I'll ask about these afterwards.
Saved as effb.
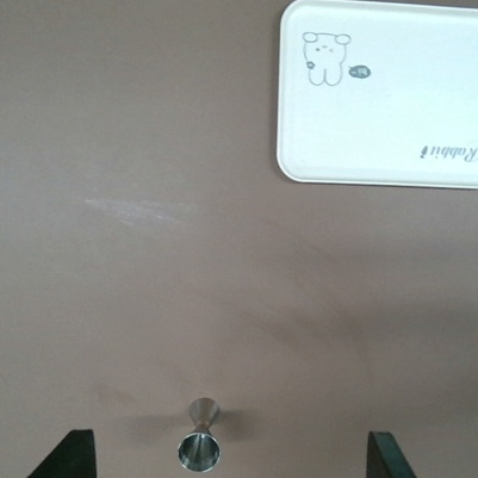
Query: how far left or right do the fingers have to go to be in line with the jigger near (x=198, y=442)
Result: left by 61 mm
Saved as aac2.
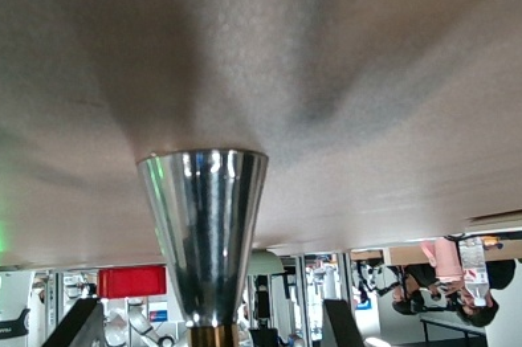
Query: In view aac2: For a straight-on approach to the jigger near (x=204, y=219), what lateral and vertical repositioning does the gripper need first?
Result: left by 0 mm, up by 44 mm
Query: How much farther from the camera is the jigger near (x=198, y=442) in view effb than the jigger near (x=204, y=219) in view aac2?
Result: 391 mm
